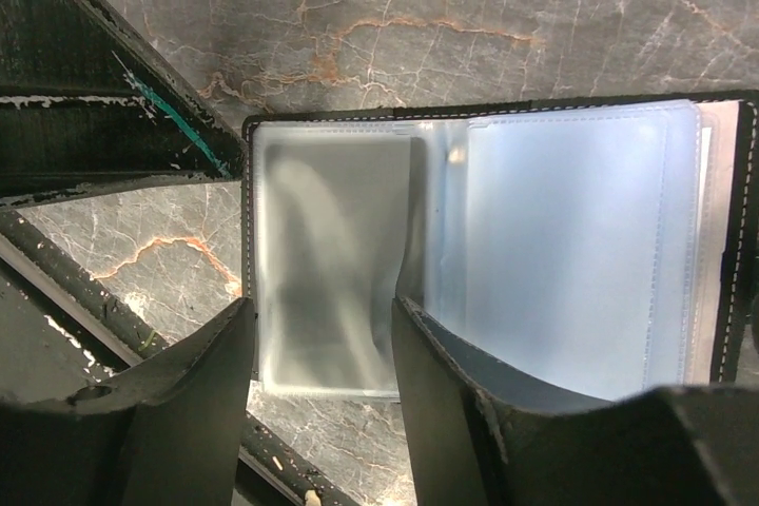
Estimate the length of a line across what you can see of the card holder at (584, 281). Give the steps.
Real span ≈ 15.7 cm
Opposite edges: (246, 265), (753, 241)
Apparent span = sqrt((753 - 246)^2 + (265 - 241)^2) = 508 px
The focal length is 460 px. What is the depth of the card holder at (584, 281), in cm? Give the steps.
Distance = focal length * real span / apparent span = 460 * 15.7 / 508 = 14.2 cm
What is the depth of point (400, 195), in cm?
15.0
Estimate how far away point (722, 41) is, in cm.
12.1
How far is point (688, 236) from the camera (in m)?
0.127
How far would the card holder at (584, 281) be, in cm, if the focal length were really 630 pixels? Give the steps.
Distance = focal length * real span / apparent span = 630 * 15.7 / 508 = 19.5 cm
